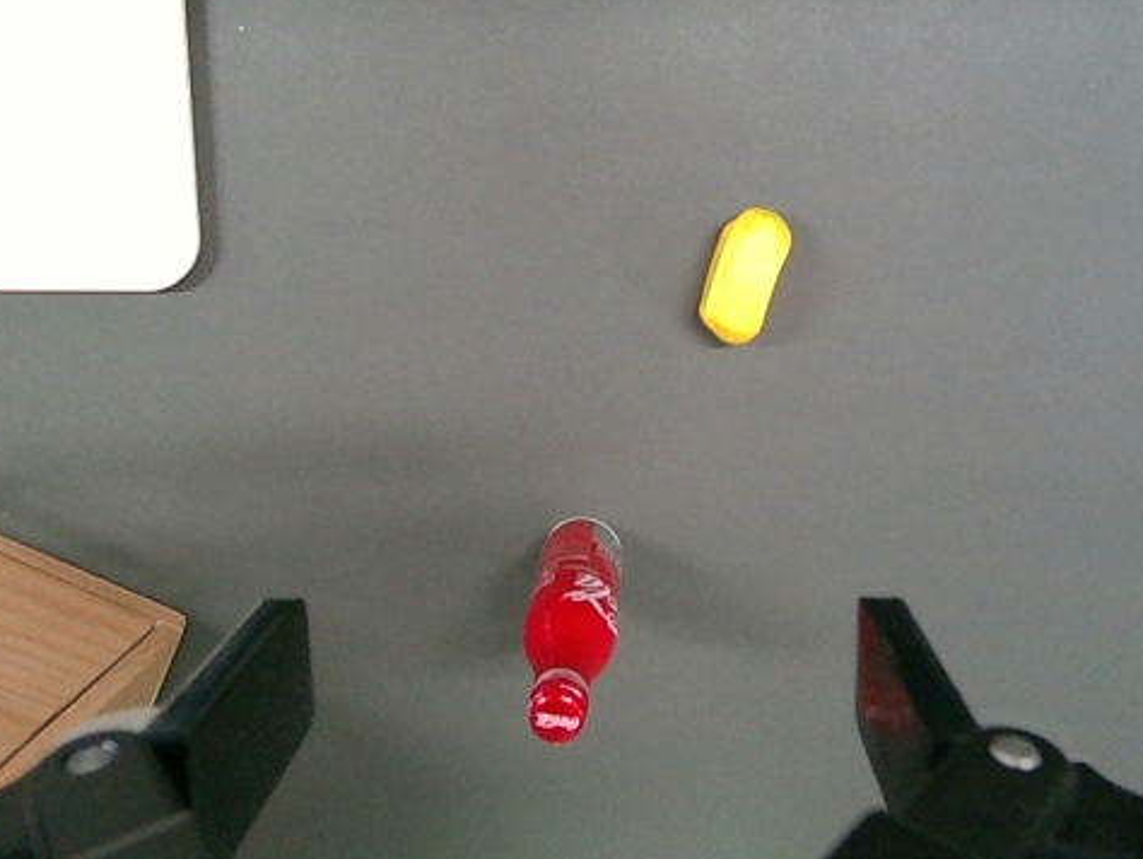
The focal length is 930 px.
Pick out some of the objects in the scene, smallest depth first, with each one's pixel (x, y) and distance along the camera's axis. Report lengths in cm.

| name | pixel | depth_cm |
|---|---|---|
| red soda bottle | [570, 635] | 49.2 |
| yellow plastic object | [751, 252] | 55.7 |

